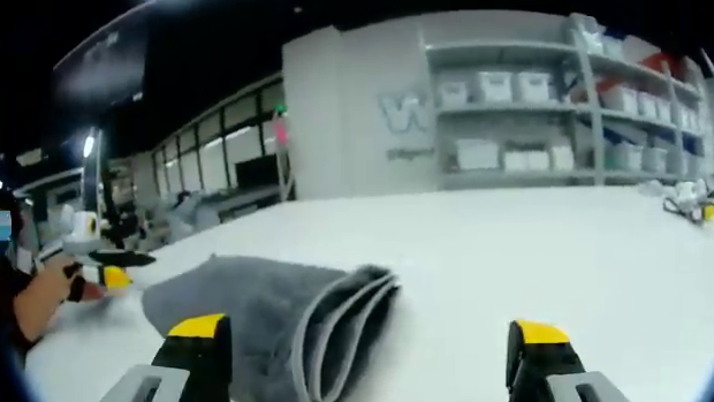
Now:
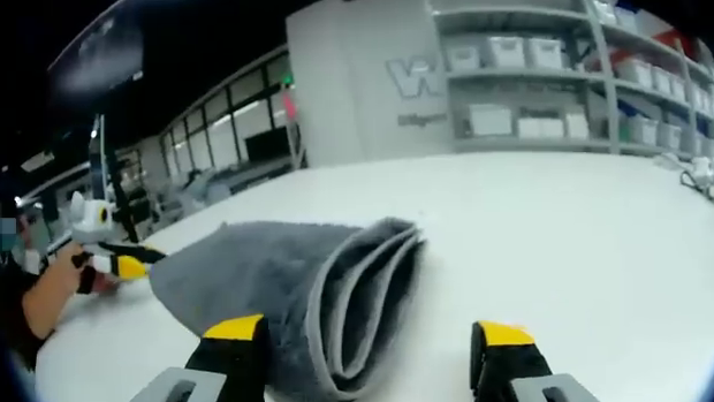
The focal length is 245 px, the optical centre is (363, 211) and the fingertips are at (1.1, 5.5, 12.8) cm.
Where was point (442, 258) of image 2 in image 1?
[416, 300]
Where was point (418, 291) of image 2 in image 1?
[392, 332]
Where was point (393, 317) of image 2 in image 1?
[365, 357]
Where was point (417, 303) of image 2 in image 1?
[390, 342]
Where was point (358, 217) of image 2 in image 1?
[340, 255]
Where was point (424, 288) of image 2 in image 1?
[397, 328]
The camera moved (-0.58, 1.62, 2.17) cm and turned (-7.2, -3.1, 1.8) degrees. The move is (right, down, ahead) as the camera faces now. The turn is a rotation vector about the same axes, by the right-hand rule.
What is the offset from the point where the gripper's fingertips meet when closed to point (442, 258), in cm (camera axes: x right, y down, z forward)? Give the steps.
Same point in image 1: (416, 300)
Lens distortion: small
Without the rotation = (416, 300) rotated by (7.2, 3.1, -1.8) degrees = (430, 266)
Parallax in x = 430 - 442 = -12 px
Pixels from centre = 430 - 363 = 67 px
Depth = (focal length · move right - pixels from centre · move ahead) / parallax = (245 · (-0.58) - 67 · 2.17) / (-12) = (-142.1 - 145.39) / (-12) = -287.49 / (-12) = 24.0 cm
Right of the camera ≈ 8.1 cm
Down from the camera ≈ 4.8 cm
From the fingertips = (right, down, depth) - fingertips = (8.1, 4.8, 24.0) - (1.1, 5.5, 12.8) = (7.0, -0.7, 11.2) cm
Is that point where the fingertips would close? no
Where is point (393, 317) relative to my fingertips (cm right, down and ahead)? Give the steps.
Same point in image 1: (365, 357)
Lens distortion: too large to triangulate
Estimated depth ≈ 14.4 cm
Right of the camera ≈ 1.9 cm
Down from the camera ≈ 6.7 cm
From the fingertips = (right, down, depth) - fingertips = (1.9, 6.7, 14.4) - (1.1, 5.5, 12.8) = (0.8, 1.2, 1.6) cm
Is that point where the fingertips would close? no
